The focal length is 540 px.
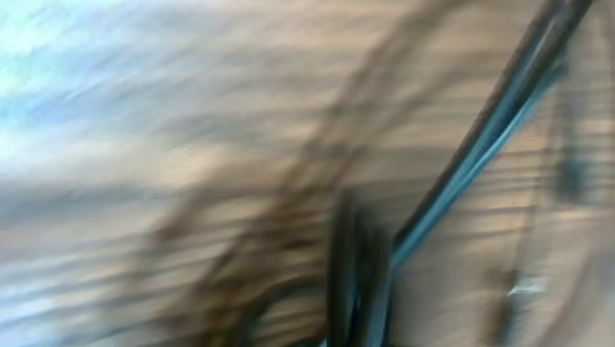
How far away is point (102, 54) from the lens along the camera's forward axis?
0.109m

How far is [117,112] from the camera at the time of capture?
11.3 cm

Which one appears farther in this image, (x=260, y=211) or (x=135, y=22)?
(x=260, y=211)

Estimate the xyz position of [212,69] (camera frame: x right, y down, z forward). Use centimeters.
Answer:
(-2.1, -2.3, 12.5)

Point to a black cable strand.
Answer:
[355, 302]

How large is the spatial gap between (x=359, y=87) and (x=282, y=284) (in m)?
0.060

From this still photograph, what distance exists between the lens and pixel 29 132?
10.3cm

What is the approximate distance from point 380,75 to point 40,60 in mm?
92

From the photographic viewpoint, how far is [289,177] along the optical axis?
5.76 inches

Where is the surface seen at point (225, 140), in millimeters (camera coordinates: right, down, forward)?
(-19, -7, 131)

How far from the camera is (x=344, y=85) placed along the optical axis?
0.503 ft

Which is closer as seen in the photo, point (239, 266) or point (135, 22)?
point (135, 22)

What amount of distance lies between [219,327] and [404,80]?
0.092m

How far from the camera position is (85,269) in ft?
0.377

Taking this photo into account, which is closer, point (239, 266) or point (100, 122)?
point (100, 122)

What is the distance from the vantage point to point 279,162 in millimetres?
143

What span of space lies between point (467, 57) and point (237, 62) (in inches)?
3.79

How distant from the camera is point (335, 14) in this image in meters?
0.146
